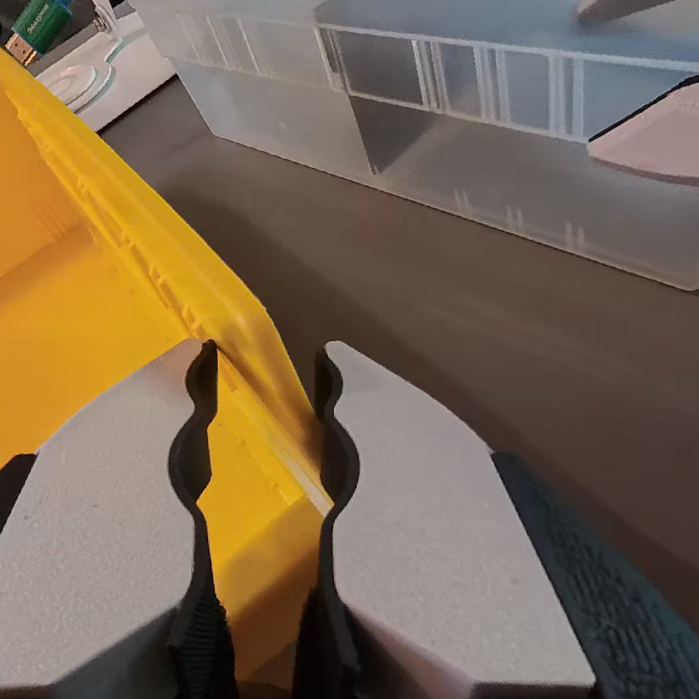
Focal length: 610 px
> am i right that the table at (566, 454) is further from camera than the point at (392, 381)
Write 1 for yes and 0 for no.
1
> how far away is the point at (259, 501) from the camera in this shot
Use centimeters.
Maybe 18.9 centimeters.
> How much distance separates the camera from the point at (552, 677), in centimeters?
It's about 6.4 centimeters away.
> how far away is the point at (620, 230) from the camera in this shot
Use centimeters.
The depth is 20.5 centimeters.
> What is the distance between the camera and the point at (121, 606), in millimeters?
Estimated at 66 millimeters.
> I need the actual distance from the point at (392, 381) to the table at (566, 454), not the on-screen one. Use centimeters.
Estimated: 9.1 centimeters.
